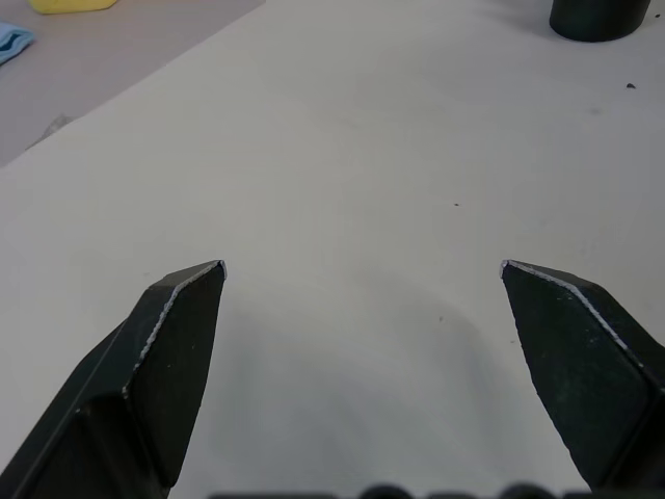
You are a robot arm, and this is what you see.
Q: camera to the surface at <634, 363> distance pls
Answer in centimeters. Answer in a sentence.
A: I'd estimate 6.0 cm.
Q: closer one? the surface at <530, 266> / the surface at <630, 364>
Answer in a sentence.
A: It looks like the surface at <630, 364> is nearer.
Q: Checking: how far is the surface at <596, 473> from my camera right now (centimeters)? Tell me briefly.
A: About 6.7 cm.
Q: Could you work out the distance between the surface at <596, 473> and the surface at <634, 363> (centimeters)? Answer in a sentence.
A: I'd say 2.1 cm.
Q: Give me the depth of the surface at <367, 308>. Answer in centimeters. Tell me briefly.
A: Roughly 14.8 cm from the viewpoint.
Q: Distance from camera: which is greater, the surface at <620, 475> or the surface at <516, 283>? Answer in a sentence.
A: That's the surface at <516, 283>.
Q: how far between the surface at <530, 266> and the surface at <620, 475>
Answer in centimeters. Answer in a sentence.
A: My estimate is 4.4 cm.
